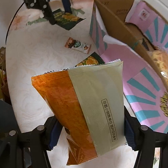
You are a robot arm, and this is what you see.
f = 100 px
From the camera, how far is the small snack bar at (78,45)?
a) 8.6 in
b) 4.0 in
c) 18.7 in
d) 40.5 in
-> a)
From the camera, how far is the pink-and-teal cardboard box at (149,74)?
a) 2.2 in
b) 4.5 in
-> b)
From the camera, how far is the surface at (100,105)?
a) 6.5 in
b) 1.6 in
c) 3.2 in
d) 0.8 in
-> c)
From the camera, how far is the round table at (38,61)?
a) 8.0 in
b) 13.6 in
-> a)
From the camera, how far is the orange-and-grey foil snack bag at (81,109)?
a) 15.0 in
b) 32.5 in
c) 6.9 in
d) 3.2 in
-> d)
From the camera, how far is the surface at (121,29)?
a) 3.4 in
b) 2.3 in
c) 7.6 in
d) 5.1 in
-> d)
